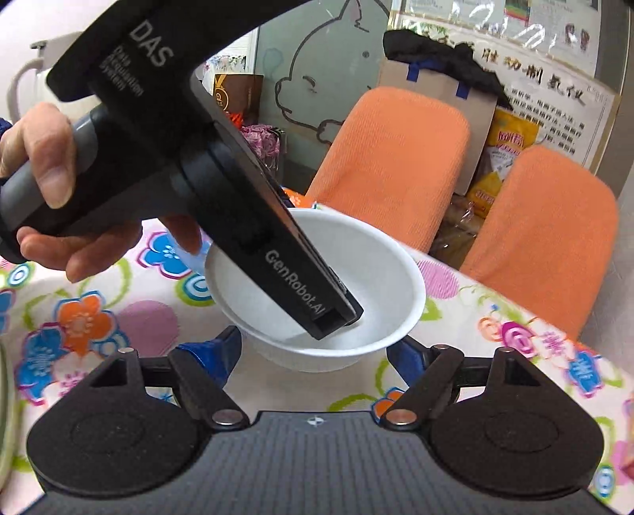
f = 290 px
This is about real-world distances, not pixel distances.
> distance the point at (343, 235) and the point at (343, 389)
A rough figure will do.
4 in
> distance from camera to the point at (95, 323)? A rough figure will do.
7 in
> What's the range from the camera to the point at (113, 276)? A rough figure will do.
9 in
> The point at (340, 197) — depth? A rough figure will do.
32 in
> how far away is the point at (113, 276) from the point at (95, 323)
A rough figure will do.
2 in
